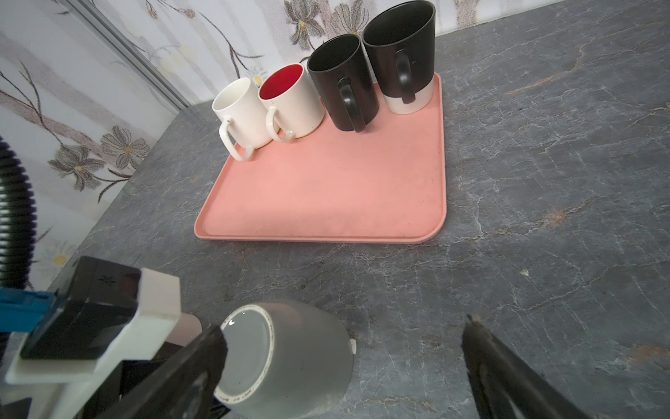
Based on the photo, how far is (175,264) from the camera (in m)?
0.394

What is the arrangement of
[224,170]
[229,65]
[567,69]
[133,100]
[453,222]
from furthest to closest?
[133,100]
[229,65]
[224,170]
[567,69]
[453,222]

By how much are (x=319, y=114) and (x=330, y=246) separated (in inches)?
8.80

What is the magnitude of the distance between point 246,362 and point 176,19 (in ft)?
2.402

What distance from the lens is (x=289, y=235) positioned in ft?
1.057

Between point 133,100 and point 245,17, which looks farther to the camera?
point 133,100

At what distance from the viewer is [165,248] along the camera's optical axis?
0.427m

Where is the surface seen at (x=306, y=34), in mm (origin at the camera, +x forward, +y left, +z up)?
(521, 62, 362)

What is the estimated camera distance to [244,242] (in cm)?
35.4

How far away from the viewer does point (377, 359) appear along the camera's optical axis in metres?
0.215

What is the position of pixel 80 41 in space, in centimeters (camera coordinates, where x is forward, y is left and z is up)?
(58.6, 60.9, 37.8)

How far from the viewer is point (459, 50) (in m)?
0.372

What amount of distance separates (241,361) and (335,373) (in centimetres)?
7.9

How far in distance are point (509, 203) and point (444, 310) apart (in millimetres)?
119

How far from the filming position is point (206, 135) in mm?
588

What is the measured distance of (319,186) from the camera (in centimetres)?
34.4

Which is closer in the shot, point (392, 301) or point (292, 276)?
point (392, 301)

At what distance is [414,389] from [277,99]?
1.185 feet

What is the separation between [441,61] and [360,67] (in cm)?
16.4

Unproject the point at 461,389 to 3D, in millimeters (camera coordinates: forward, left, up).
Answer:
(183, -97, -128)

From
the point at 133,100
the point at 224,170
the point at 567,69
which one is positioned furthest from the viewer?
the point at 133,100

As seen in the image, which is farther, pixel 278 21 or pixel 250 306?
pixel 278 21

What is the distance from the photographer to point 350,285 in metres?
0.258
